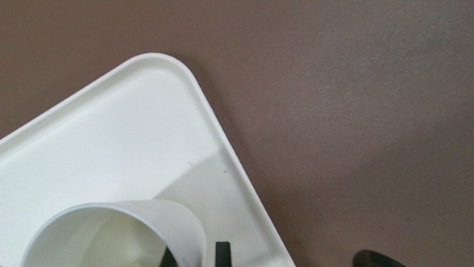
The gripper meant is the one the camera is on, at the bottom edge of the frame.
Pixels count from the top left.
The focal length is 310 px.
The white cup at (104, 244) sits 0.066 metres from the gripper's fingertips.
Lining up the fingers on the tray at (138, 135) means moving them 0.043 metres left and 0.060 metres up.
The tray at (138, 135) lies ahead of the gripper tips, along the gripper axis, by 0.056 metres.
